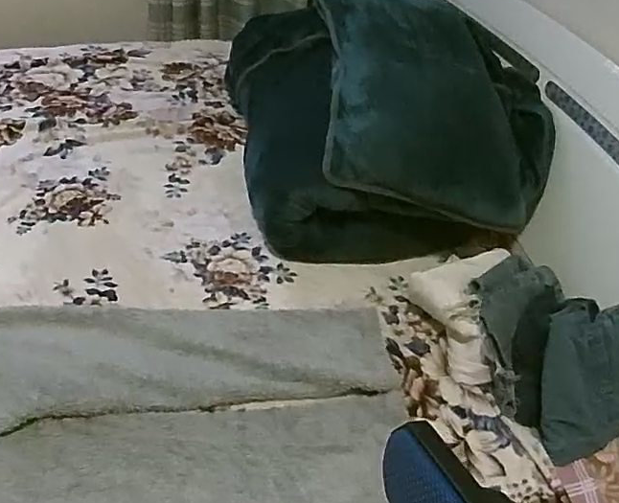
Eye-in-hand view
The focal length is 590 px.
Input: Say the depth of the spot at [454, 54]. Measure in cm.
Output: About 125.2cm
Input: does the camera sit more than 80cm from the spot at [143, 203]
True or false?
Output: True
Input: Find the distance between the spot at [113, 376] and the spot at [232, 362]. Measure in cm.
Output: About 19.0cm
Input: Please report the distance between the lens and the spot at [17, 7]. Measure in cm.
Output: About 180.7cm
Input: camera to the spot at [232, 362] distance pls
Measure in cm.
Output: About 92.1cm
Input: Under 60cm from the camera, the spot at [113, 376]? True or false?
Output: False
